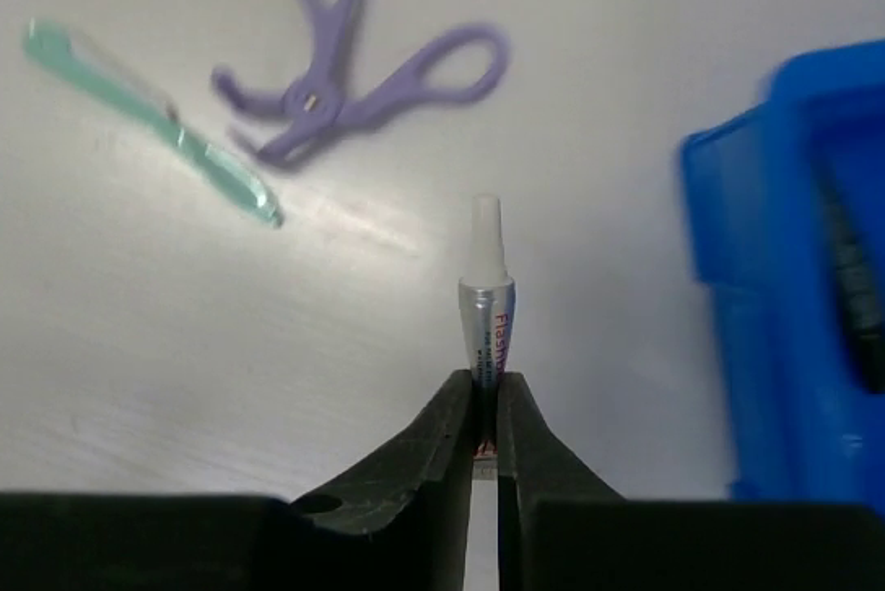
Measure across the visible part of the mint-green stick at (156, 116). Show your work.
Actual span ≈ 9.8 cm
Opposite edges: (28, 26), (279, 203)
Span in pixels = sqrt((279 - 28)^2 + (203 - 26)^2) = 307 px
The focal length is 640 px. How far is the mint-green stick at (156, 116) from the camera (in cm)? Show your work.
Distance = focal length * actual span / span in pixels = 640 * 9.8 / 307 = 20.4 cm
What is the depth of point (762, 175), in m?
0.170
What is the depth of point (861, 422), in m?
0.240
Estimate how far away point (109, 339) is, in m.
0.220
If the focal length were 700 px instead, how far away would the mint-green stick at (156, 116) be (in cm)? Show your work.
Distance = focal length * actual span / span in pixels = 700 * 9.8 / 307 = 22.3 cm
